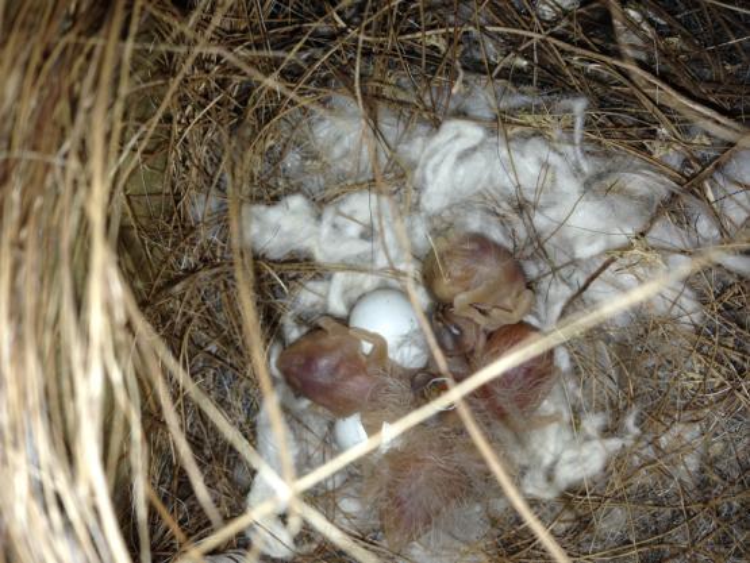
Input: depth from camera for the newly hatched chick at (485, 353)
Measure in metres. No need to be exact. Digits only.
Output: 0.17
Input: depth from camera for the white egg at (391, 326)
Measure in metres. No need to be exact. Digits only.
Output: 0.17
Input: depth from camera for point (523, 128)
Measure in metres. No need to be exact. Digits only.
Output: 0.18
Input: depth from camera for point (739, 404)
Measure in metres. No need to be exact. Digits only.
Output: 0.18
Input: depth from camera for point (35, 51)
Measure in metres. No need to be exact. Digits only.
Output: 0.13
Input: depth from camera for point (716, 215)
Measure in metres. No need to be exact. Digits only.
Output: 0.18
